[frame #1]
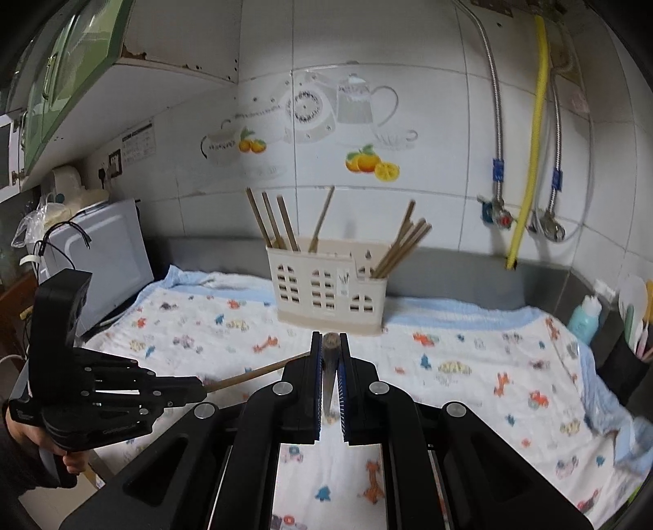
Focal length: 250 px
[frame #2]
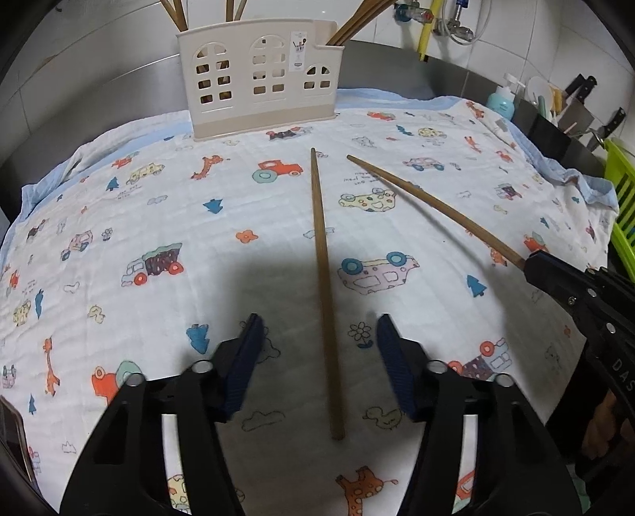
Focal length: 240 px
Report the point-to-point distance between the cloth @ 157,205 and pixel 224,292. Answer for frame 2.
around 11.5 cm
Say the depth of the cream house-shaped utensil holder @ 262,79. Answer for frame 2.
around 21.6 cm
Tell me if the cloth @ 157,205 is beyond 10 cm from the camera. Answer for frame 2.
yep
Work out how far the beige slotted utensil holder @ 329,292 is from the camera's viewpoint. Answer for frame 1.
around 39.3 cm
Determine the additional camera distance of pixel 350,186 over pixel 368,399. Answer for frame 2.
around 9.6 cm
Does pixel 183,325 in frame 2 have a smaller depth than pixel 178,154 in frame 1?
yep
